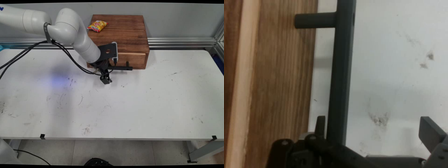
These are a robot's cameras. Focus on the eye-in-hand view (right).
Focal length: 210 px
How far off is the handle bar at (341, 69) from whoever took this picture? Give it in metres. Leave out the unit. 0.156
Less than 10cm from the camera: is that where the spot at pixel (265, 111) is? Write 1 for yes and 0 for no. 0
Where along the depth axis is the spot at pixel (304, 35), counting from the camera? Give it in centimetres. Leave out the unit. 24.4
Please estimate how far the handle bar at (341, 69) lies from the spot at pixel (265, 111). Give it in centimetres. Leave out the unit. 7.5
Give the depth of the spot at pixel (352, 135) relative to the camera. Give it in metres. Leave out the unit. 0.255
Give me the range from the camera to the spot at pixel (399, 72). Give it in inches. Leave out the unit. 9.7
